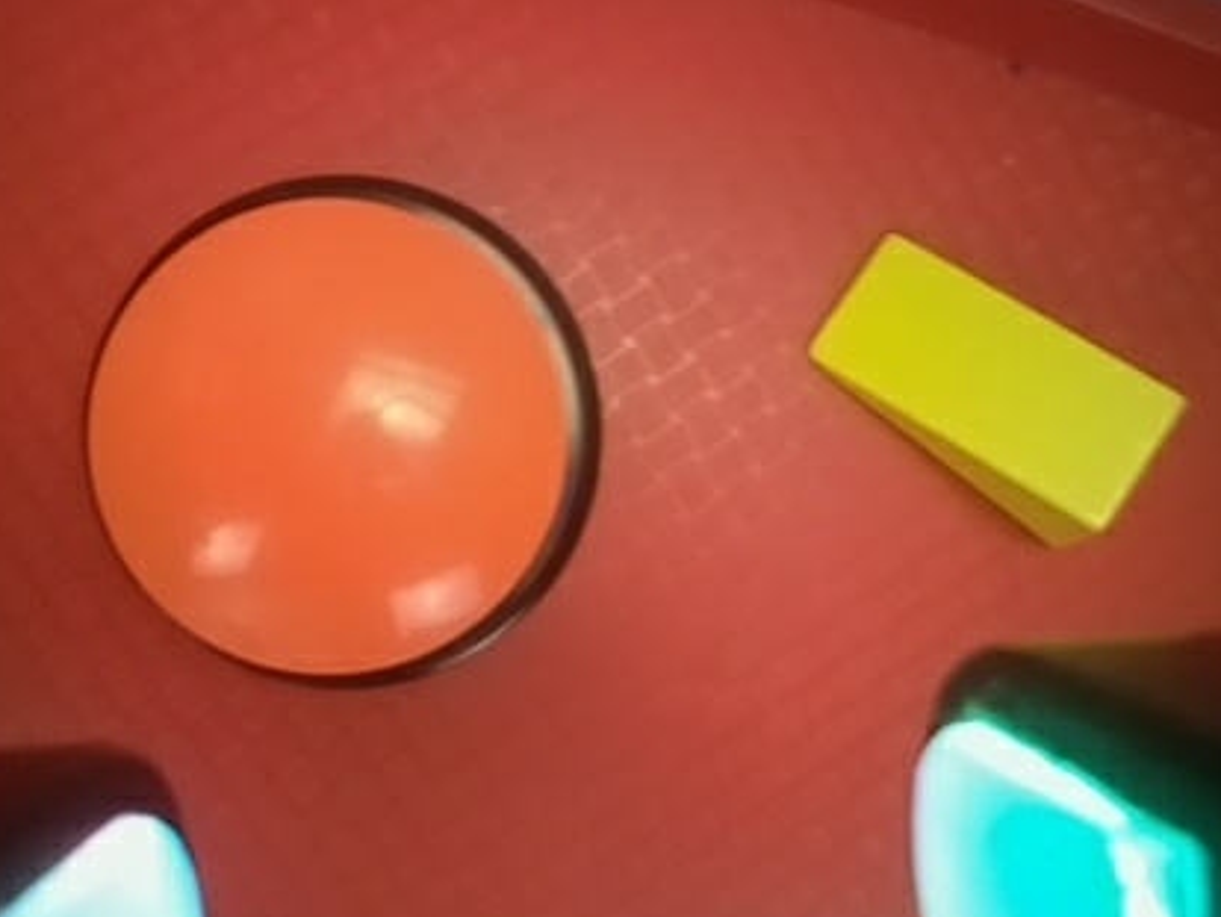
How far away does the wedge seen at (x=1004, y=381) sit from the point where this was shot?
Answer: around 178 mm
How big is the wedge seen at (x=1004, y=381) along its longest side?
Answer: around 63 mm
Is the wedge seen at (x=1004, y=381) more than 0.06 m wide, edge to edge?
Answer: no
